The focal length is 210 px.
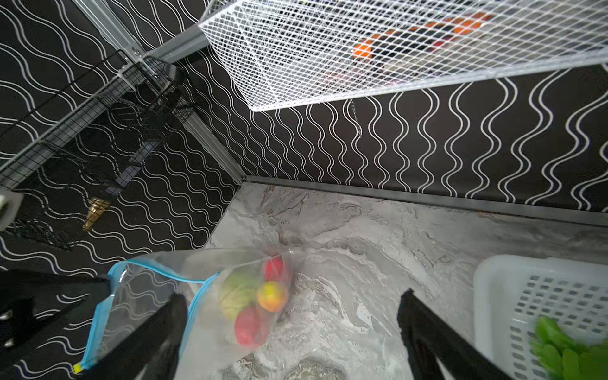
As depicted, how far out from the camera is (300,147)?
0.538m

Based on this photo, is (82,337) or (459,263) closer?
(459,263)

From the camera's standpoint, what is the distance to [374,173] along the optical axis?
488 mm

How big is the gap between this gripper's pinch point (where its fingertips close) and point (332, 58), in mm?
189

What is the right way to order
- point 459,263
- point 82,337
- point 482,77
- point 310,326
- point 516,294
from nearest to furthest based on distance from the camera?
point 482,77
point 516,294
point 459,263
point 310,326
point 82,337

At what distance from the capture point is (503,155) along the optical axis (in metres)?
0.333

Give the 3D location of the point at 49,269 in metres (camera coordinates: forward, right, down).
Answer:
(0.423, -0.486, 0.161)

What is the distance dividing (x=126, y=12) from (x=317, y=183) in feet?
1.821

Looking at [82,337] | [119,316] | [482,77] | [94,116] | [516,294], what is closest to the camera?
[482,77]

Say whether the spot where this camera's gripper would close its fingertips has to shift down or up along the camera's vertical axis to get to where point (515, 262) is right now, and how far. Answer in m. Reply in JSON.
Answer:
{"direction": "down", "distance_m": 0.032}

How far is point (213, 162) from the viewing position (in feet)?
2.346

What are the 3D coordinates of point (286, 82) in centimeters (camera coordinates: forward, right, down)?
(23.0, -0.8, -10.3)

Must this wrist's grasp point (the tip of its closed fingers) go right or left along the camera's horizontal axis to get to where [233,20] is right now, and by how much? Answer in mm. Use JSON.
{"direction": "left", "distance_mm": 56}

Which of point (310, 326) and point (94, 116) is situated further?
point (94, 116)

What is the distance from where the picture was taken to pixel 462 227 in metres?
0.373

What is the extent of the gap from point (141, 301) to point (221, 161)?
0.516m

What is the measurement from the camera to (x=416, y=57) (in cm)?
16.4

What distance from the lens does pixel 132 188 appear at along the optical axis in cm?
53.0

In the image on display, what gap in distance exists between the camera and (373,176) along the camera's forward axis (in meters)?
0.500

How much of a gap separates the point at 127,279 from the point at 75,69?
46.4 centimetres

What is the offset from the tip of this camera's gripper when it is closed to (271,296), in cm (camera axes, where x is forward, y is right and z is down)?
(28.2, -3.8, 13.6)

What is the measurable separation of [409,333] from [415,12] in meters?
0.187

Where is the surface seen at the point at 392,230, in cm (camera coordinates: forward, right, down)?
(42.2, 19.8, 8.6)

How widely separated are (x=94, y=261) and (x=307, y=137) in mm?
551

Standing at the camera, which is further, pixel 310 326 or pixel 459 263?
pixel 310 326

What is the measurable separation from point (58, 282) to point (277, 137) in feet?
1.457

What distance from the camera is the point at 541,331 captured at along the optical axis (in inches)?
10.10
